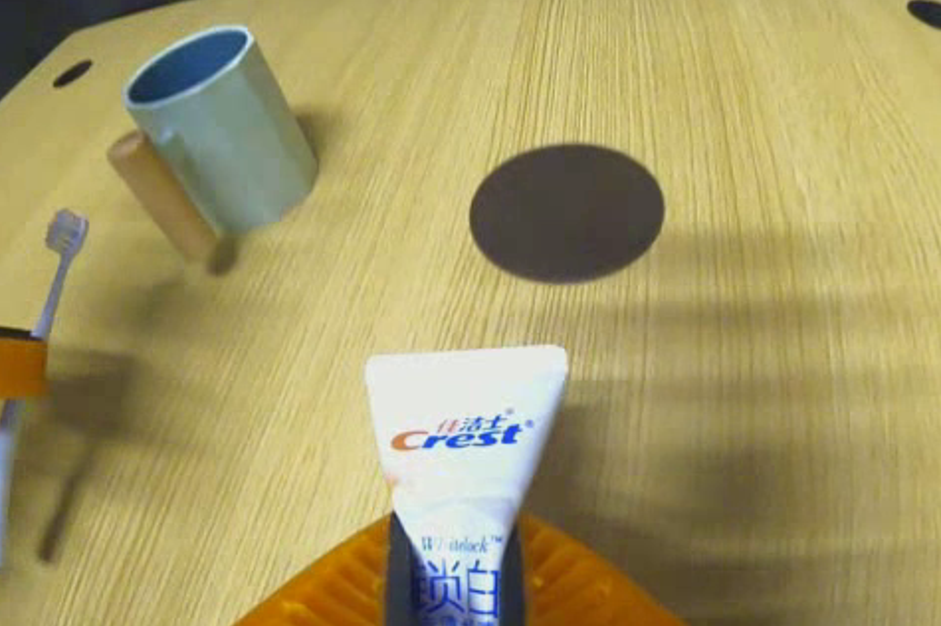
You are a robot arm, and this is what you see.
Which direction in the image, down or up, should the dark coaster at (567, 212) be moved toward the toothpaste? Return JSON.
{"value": "down"}
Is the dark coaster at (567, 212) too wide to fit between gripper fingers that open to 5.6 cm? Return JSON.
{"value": true}
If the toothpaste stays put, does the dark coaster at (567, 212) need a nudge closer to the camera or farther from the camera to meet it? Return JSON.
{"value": "closer"}
